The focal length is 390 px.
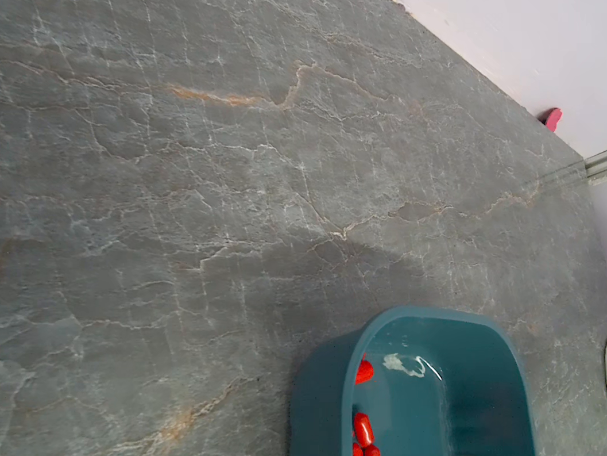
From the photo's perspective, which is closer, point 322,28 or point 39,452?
point 39,452

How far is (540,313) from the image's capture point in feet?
1.337

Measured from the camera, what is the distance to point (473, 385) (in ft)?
0.839

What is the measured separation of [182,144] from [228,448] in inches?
5.91

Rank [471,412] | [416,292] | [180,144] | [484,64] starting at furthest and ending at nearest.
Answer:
[484,64] > [416,292] > [471,412] > [180,144]

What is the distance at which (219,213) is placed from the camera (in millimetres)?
223

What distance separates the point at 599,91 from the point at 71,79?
649 millimetres

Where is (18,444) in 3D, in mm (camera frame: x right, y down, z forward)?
(-105, 76, 150)

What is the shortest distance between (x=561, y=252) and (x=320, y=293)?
16.07 inches

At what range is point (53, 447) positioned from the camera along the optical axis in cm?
15.4

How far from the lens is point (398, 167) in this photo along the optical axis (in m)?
0.329

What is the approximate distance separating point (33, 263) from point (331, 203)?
0.551 ft

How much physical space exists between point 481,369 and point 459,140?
0.781 ft

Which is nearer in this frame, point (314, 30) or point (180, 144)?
point (180, 144)

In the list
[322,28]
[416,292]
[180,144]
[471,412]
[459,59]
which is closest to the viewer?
[180,144]

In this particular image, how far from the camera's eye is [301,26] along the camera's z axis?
30.7 centimetres

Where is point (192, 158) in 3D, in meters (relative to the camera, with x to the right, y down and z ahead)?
(-0.060, -0.034, 0.224)

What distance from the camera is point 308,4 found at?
1.044ft

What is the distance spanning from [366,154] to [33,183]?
0.701 feet

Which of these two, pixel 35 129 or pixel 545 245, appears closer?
pixel 35 129

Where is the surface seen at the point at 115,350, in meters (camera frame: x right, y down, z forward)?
(-0.081, 0.051, 0.175)

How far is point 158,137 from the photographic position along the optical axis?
21.6 cm

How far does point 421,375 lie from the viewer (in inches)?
10.63
